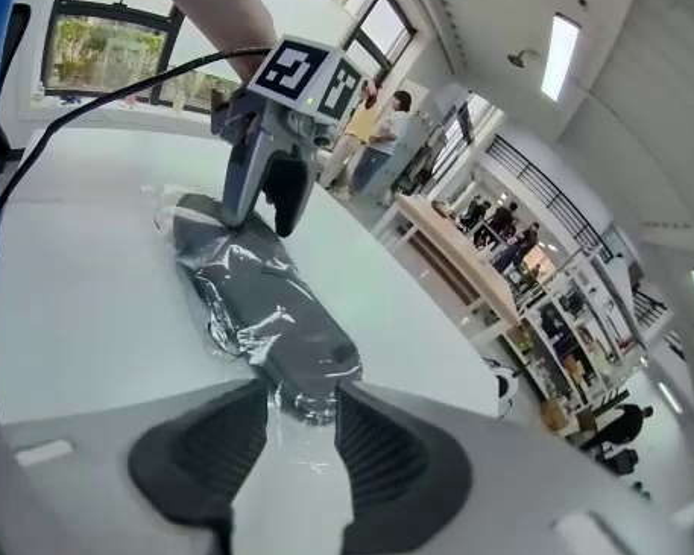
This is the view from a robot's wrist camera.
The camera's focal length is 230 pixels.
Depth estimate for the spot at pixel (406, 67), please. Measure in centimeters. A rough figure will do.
240 cm.

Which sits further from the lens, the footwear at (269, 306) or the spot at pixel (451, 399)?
The spot at pixel (451, 399).

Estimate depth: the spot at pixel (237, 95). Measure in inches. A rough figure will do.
6 in.

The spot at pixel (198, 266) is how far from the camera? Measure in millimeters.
173 mm.

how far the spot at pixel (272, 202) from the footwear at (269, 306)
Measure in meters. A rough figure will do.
0.13 m.

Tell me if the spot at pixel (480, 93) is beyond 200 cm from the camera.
Yes.

